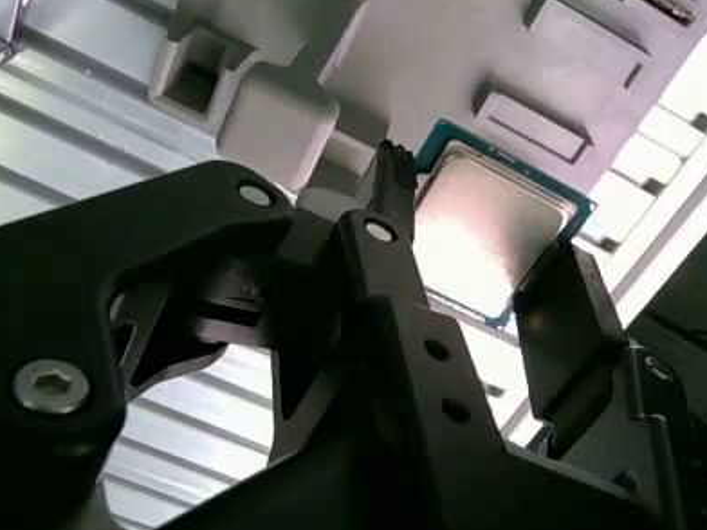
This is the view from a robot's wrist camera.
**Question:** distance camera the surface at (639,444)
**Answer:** 9.8 cm.

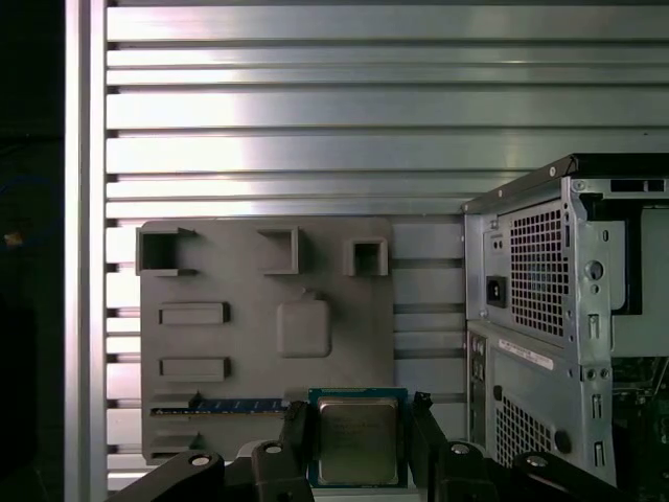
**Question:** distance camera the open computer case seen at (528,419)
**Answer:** 24.7 cm.

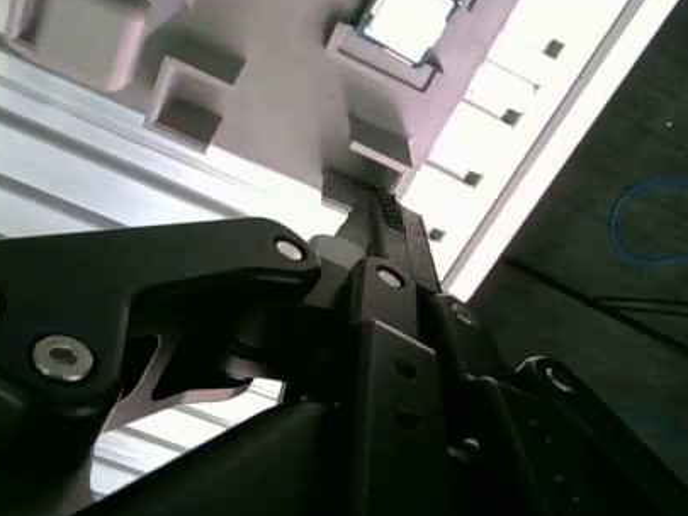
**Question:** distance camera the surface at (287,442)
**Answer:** 8.3 cm.

